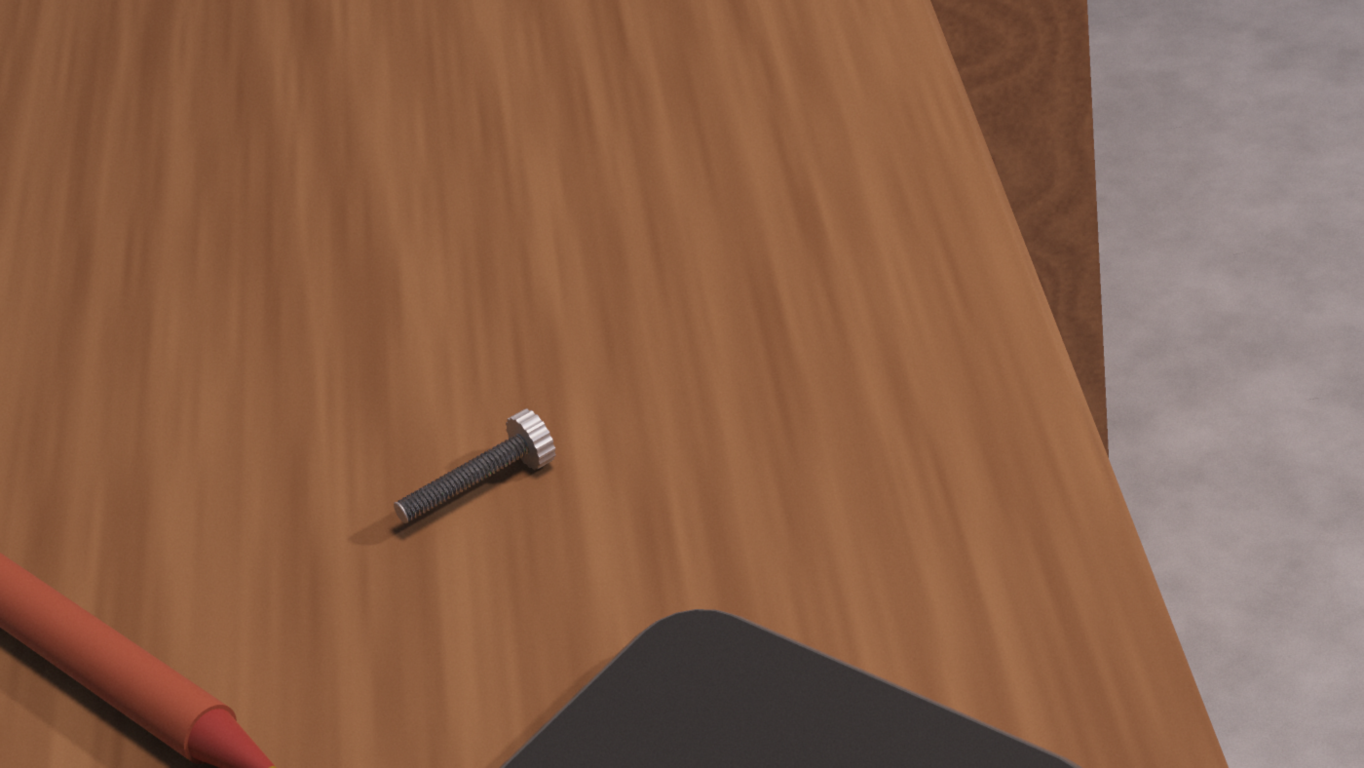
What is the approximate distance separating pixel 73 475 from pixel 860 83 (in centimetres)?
16.9

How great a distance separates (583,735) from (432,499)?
64 millimetres

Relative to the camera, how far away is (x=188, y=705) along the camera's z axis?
0.396 metres

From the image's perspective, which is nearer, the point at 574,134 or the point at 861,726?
the point at 861,726

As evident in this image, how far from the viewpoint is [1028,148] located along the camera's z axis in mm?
1163

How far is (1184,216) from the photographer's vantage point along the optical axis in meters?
1.733

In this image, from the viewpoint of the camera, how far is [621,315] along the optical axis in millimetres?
474

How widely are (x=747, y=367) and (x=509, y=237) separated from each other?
64 millimetres

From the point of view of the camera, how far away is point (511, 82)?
54.1cm

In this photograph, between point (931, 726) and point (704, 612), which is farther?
point (704, 612)

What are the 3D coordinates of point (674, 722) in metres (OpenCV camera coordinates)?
(-0.001, 0.048, 0.381)

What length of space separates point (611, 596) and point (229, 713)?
6.1 centimetres

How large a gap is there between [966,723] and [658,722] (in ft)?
0.142

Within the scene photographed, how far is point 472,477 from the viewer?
0.435 m

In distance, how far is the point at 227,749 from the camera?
1.282ft

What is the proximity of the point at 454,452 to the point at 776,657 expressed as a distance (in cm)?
8.4

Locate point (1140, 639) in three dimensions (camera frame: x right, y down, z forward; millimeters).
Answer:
(67, 37, 394)

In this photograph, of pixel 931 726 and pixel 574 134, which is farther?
pixel 574 134

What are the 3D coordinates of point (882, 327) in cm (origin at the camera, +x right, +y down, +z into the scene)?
(3.4, -1.0, 46.1)

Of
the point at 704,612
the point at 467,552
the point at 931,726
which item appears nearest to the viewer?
the point at 931,726

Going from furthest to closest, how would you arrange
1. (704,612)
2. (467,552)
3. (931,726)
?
(467,552), (704,612), (931,726)

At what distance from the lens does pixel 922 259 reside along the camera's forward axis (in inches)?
18.70

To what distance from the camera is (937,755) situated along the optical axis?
0.370 metres
